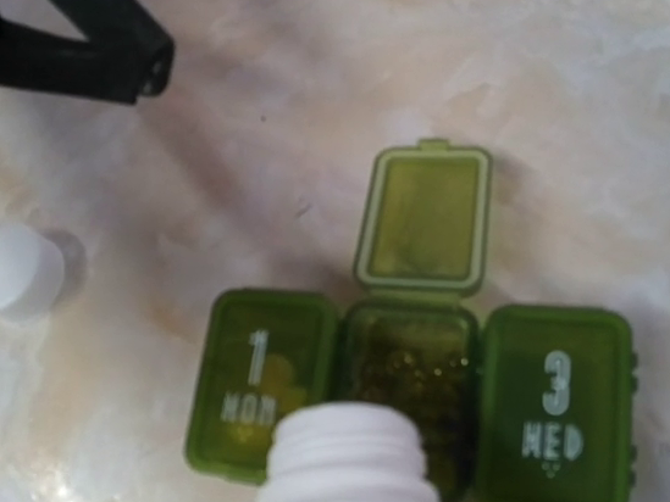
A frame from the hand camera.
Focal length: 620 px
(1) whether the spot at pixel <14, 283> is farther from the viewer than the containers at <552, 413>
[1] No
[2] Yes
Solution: [2] Yes
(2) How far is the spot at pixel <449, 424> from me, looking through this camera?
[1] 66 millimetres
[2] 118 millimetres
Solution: [2] 118 millimetres
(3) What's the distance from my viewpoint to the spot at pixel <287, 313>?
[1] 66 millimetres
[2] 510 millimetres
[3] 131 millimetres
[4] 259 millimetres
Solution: [3] 131 millimetres
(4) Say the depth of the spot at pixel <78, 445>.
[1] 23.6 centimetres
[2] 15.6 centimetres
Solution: [2] 15.6 centimetres
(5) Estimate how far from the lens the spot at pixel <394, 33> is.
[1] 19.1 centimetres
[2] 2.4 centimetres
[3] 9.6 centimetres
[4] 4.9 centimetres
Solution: [1] 19.1 centimetres
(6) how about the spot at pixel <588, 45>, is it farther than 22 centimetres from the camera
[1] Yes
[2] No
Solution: [2] No
